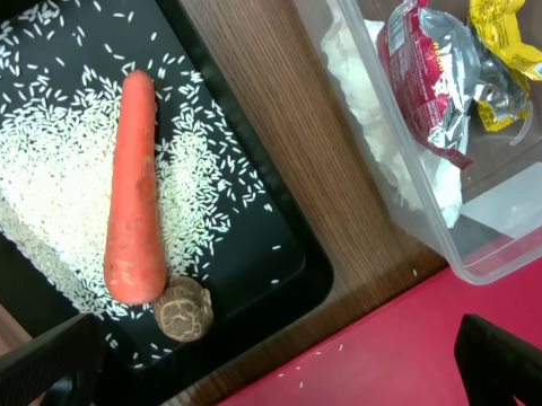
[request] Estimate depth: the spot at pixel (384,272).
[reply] 12.3 inches
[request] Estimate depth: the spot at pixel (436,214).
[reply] 7.8 inches
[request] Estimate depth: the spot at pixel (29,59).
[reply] 9.3 inches
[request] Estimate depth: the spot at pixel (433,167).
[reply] 10.0 inches
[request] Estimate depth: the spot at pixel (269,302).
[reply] 11.4 inches
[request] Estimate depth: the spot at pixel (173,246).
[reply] 10.7 inches
